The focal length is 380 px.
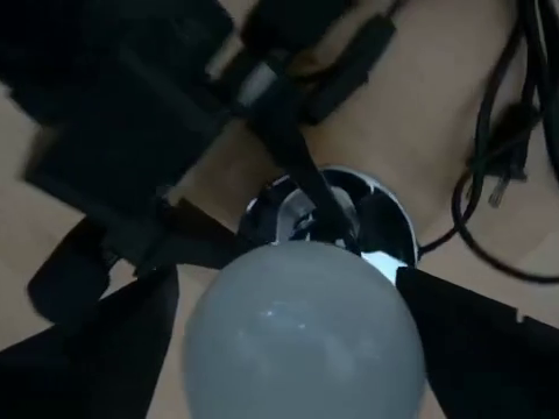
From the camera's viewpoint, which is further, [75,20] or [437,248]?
[437,248]

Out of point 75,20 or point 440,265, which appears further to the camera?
point 440,265

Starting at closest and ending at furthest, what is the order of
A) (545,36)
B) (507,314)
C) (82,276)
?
(507,314)
(82,276)
(545,36)

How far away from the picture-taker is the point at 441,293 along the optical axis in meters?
0.09

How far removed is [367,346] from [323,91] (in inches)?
4.99

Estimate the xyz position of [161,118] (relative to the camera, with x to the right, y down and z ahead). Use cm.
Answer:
(-3.1, -2.4, 9.6)

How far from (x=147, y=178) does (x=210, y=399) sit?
0.197 feet

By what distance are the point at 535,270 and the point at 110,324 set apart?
0.23 meters

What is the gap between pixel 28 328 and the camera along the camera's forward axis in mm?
254

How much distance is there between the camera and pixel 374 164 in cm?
21.2

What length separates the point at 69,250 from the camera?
0.481 ft

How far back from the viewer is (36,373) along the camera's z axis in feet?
0.15

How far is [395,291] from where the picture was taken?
9.7 centimetres

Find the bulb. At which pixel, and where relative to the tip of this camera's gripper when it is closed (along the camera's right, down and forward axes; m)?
[302, 342], offset (0.003, 0.011, -0.025)

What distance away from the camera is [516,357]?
67 mm

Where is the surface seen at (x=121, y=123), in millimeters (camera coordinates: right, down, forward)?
(-40, -22, 93)

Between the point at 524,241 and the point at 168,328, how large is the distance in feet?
0.66

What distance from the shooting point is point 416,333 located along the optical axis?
9.3cm
